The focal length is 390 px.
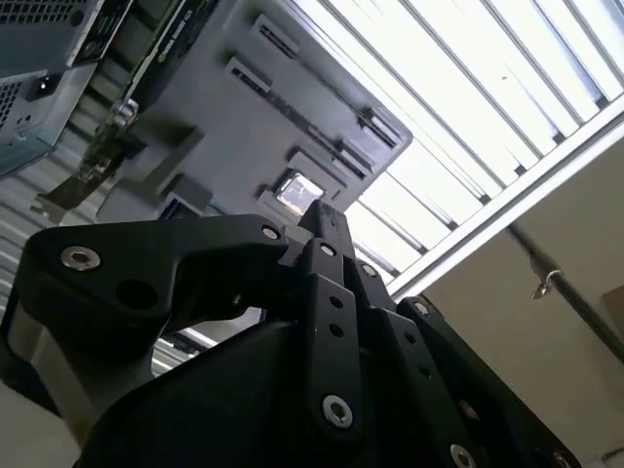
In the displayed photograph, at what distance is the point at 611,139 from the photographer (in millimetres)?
333

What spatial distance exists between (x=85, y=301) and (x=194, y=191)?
29.1 centimetres

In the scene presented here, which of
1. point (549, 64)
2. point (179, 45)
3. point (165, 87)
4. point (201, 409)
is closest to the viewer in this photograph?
point (201, 409)

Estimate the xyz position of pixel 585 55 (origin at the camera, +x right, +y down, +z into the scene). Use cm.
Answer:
(21.9, -14.2, 30.4)

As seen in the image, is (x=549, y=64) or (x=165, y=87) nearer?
(x=165, y=87)

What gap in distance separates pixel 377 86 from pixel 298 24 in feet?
0.26

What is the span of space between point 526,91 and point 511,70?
0.93 inches

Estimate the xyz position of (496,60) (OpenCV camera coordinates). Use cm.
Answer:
(14.9, -13.9, 30.7)

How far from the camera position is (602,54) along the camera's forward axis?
0.30 metres

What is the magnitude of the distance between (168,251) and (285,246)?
0.117 ft

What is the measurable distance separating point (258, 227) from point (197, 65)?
0.24 metres

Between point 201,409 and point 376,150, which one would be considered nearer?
point 201,409

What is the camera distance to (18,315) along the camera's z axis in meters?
0.07

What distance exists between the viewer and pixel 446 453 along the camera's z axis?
0.06m

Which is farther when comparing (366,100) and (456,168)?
(456,168)

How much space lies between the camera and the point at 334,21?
294 mm

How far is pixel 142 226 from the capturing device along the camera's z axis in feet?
0.28

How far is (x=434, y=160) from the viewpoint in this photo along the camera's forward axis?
352 mm

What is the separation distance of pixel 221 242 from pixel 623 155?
55.9 centimetres

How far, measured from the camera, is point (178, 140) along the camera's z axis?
33.5 cm

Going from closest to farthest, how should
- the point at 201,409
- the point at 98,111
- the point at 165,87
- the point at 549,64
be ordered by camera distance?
the point at 201,409, the point at 165,87, the point at 549,64, the point at 98,111

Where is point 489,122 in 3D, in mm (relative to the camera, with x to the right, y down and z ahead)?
(155, -97, 333)

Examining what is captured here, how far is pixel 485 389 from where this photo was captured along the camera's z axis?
89mm
